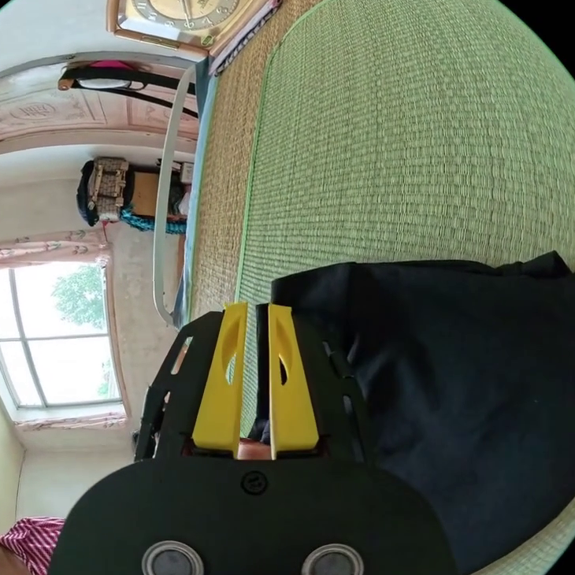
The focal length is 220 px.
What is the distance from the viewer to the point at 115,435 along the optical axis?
2479 millimetres

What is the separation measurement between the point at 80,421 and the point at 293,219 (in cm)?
430.0

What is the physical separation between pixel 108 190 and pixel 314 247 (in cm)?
201.1

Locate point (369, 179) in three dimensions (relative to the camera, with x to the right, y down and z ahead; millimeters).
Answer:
(71, -91, 170)

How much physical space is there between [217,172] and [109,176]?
1705 mm

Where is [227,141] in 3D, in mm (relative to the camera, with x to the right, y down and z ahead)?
(-117, -316, 405)

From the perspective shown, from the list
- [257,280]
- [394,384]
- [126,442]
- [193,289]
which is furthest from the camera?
[126,442]

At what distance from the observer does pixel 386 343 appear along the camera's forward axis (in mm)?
142

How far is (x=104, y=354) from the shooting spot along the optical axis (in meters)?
2.40

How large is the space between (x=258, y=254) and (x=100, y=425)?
4200 mm

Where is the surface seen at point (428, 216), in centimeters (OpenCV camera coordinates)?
(9.9, -5.1, 13.5)

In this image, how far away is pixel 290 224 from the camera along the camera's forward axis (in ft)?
0.82

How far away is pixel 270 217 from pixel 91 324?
10.920ft

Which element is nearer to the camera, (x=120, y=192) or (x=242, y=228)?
(x=242, y=228)

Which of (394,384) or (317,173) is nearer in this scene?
(394,384)

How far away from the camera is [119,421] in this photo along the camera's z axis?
8.101 feet

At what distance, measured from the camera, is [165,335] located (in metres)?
2.73

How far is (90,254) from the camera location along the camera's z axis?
1868 millimetres

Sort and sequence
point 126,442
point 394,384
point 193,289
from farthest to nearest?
point 126,442 > point 193,289 > point 394,384

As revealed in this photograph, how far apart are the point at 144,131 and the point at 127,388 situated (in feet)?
11.20

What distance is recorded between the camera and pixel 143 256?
230.6 centimetres

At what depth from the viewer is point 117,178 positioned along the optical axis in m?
1.36

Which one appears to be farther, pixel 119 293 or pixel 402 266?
pixel 119 293
